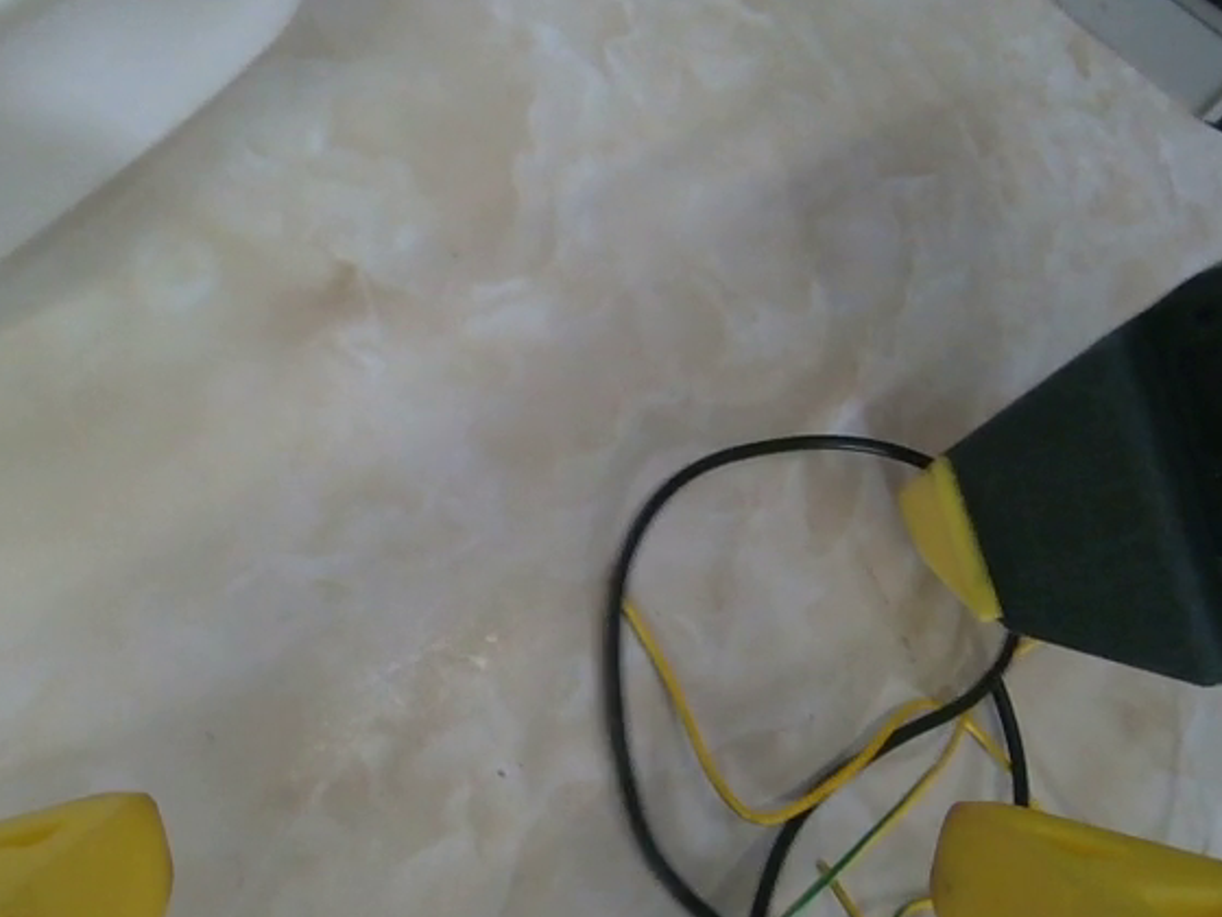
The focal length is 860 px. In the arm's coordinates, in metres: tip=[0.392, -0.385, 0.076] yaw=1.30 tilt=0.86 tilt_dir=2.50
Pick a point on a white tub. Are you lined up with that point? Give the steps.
White tub: at (14, 129)
Spot straight below the gripper: (420, 834)
Gap right in the image ~ -0.068 m
Gap up in the image ~ 0.085 m
Image right, in the arm's axes = (cos(yaw), sin(yaw)) = (cos(1.30), sin(1.30)) = (0.267, 0.964)
Image up, in the arm's axes = (-sin(yaw), cos(yaw)) = (-0.964, 0.267)
Move = gap right * image right + gap up * image up = -0.068 * (0.267, 0.964) + 0.085 * (-0.964, 0.267) = (-0.100, -0.043) m
Goal = tip + move = (0.392, -0.385) + (-0.100, -0.043) = (0.292, -0.428) m
Distance to move = sqrt((-0.100)**2 + (-0.043)**2) = 0.109 m
Lined up (within 0.02 m)? 0.109 >= 0.02, so no
